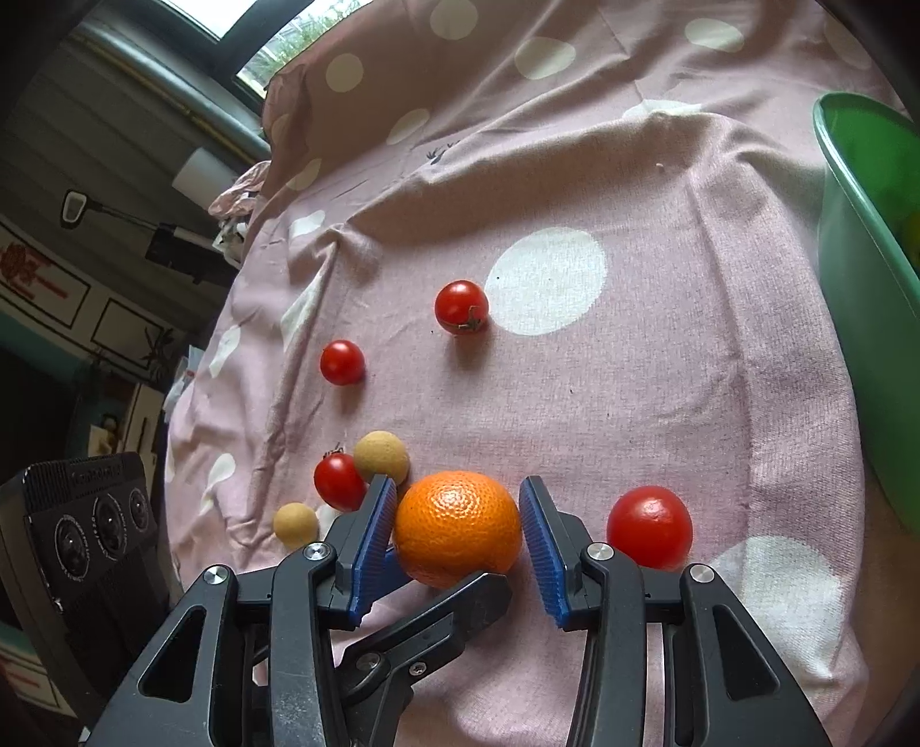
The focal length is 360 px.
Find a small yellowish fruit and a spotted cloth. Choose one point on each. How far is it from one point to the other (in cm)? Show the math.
Small yellowish fruit: pixel (381, 452), depth ~ 16.0 cm
Spotted cloth: pixel (621, 167), depth ~ 15.4 cm
Difference in the image plane ~ 20.0 cm
Depth difference = 16.0 - 15.4 = 0.6 cm
Straight-line distance = sqrt(difference in the image plane**2 + depth difference**2) = sqrt(20.0**2 + 0.6**2) = 20.0 cm
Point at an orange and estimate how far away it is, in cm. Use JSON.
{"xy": [458, 522], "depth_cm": 10.5}
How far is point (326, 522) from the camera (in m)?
0.186
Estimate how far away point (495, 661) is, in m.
0.112
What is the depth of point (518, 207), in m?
0.195
